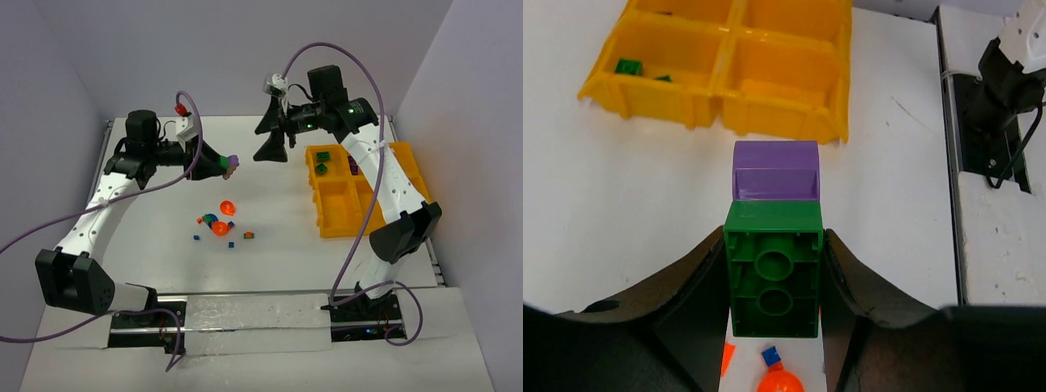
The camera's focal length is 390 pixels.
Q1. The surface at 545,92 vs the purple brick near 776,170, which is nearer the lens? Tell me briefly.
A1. That's the purple brick near 776,170.

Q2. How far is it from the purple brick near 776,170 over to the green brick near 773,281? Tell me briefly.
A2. Close to 0.039 meters.

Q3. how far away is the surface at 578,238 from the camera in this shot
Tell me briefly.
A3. The surface at 578,238 sits about 0.440 meters away.

